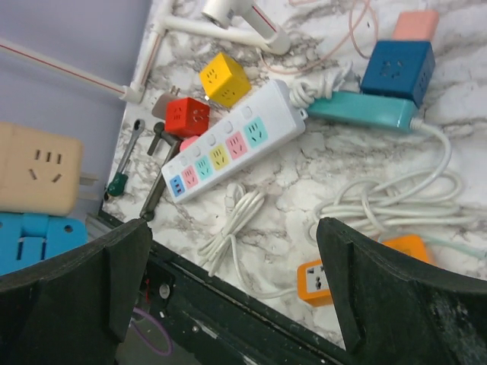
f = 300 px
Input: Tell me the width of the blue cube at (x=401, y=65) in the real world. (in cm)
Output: 7.4
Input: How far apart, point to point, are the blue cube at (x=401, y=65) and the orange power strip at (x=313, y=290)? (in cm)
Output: 28.5
